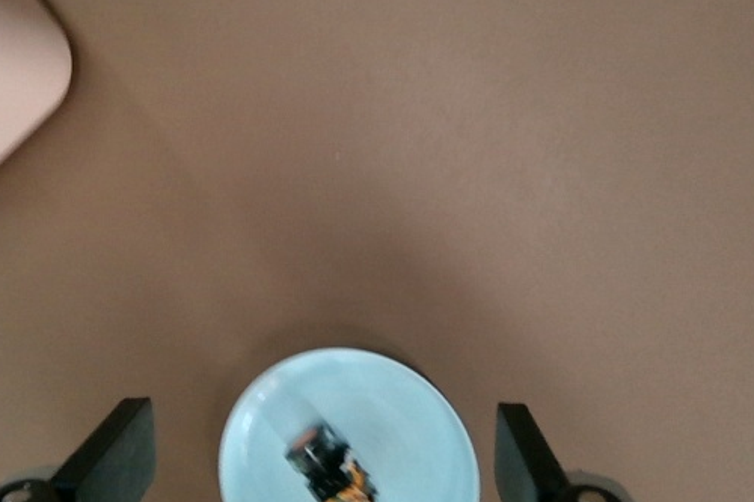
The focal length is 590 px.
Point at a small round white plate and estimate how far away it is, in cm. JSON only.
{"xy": [406, 436], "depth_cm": 41.5}
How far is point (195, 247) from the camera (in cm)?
43.9
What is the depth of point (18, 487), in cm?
10.8
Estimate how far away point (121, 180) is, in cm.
44.6
